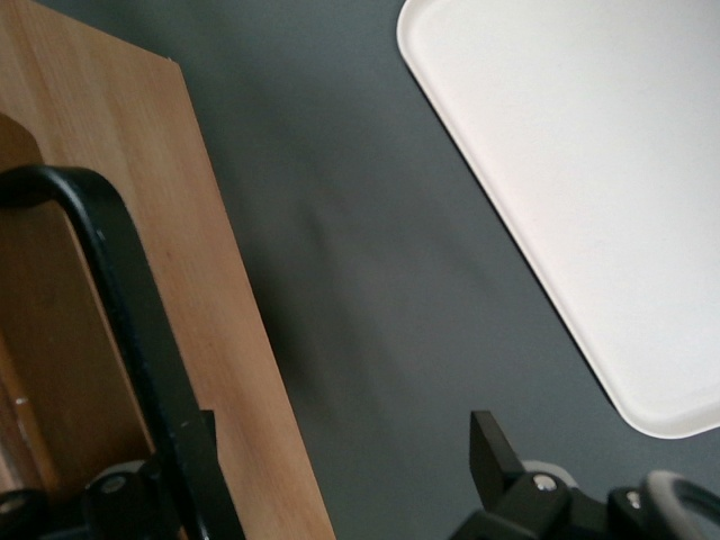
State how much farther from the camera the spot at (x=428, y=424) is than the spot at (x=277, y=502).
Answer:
201 mm
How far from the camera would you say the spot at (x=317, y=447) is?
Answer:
422 mm
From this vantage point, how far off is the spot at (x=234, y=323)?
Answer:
205 mm
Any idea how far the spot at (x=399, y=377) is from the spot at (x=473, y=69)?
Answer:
259 mm
